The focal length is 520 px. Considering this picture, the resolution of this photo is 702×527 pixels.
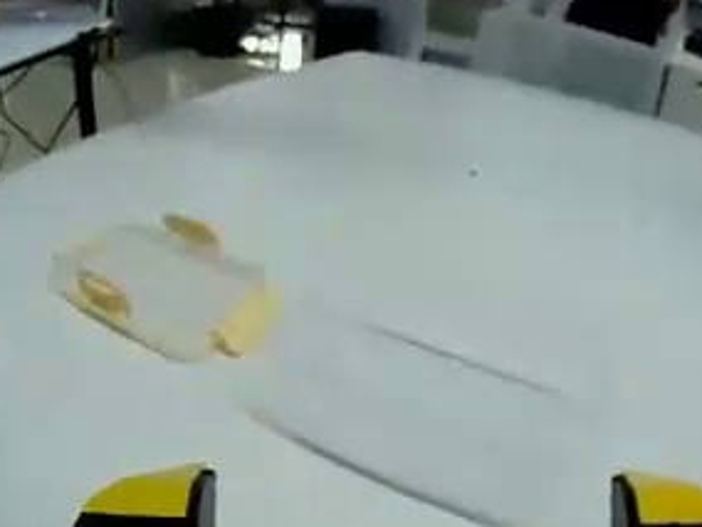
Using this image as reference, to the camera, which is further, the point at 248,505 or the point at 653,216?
the point at 653,216

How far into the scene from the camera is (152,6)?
4.428 metres

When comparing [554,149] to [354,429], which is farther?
[554,149]

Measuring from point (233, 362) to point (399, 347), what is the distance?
0.356 ft

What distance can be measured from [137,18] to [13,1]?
4340 mm

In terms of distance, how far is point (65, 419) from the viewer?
27.1cm

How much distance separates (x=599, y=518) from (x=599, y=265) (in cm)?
26.6

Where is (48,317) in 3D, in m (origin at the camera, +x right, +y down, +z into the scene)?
(-0.228, 0.042, 0.345)

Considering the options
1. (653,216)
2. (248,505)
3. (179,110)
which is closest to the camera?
(248,505)

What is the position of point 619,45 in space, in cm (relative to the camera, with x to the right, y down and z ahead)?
(58.8, -48.7, 98.4)

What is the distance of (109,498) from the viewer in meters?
0.088

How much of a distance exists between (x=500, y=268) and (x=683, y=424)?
20.2 cm

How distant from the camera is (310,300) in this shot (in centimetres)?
38.2

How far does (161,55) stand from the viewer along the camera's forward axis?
15.310ft

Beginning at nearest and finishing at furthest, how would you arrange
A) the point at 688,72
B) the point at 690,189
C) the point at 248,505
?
the point at 248,505 → the point at 690,189 → the point at 688,72

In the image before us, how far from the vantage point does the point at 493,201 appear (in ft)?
1.768

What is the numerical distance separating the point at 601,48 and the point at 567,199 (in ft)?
2.224

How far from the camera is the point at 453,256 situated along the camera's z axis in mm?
442

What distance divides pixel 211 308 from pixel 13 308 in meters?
0.167

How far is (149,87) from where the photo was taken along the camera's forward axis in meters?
3.715

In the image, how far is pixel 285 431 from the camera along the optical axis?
280 mm

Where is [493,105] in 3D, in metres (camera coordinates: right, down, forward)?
(0.250, -0.282, 0.879)
